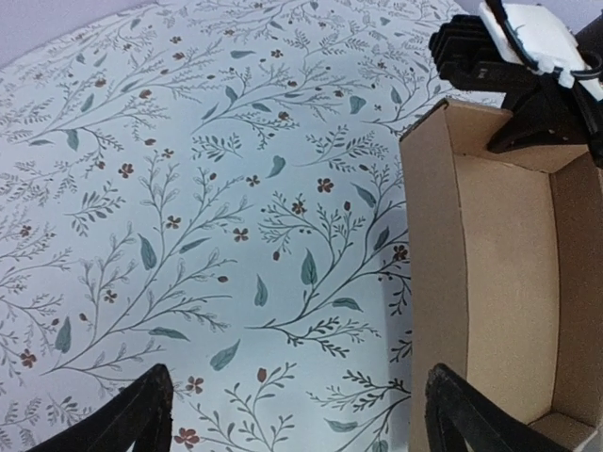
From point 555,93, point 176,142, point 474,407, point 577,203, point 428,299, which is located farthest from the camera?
point 176,142

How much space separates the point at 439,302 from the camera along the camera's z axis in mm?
174

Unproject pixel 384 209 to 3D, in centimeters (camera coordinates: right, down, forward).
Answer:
(8.4, -1.2, 30.5)

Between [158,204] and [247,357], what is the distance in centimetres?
15.6

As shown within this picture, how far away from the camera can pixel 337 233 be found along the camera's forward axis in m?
0.29

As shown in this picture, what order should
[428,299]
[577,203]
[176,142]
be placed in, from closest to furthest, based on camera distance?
[428,299], [577,203], [176,142]

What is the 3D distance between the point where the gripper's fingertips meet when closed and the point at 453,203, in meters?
0.13

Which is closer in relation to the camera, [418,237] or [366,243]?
[418,237]

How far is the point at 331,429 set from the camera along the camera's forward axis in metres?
0.22

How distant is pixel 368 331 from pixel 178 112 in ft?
0.96

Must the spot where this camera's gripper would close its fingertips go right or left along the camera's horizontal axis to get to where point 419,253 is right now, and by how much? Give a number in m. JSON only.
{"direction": "right", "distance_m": 0.077}

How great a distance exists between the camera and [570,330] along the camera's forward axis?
0.21 m

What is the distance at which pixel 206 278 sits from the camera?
0.26m

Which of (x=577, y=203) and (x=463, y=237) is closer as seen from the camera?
(x=463, y=237)

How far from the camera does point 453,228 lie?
0.16m

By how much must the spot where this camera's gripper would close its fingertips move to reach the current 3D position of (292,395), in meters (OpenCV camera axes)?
(-0.005, 0.085, 0.137)

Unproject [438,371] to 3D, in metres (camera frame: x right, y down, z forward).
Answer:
(0.044, 0.047, 0.087)

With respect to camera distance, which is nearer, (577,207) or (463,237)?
(463,237)

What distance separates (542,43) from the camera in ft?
0.32

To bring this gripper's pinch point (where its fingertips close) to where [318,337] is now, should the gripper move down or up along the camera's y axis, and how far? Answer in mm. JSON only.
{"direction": "down", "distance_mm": 42}

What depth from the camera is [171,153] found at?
0.980 ft

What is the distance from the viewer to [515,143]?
192mm

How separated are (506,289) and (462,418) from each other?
0.636 ft

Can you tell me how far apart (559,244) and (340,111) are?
27.1 centimetres

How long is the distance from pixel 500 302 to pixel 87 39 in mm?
604

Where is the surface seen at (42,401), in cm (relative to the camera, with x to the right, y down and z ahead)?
(-22.5, 15.9, 18.9)

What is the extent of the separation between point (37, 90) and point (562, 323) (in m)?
0.67
